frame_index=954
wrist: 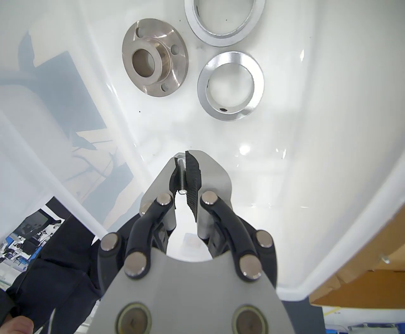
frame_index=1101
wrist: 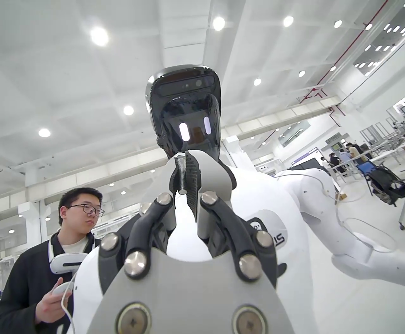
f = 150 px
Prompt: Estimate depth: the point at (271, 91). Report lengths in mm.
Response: 5648 millimetres

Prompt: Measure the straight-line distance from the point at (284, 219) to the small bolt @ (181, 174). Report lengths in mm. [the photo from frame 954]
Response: 182 millimetres

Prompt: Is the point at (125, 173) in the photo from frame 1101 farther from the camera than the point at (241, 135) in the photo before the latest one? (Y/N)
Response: Y

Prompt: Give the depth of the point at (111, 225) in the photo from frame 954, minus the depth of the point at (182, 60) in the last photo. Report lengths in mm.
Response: -3519 millimetres

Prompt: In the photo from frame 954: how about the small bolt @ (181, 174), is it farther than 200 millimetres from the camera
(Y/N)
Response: N

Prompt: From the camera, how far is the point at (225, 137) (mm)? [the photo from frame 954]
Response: 154 millimetres

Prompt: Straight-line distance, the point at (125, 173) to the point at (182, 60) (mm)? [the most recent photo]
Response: 4077 millimetres

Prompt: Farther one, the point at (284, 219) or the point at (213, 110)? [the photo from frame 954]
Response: the point at (284, 219)

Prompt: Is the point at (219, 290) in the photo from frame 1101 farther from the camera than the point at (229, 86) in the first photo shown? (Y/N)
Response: N

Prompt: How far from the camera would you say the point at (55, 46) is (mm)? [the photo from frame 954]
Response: 118 millimetres

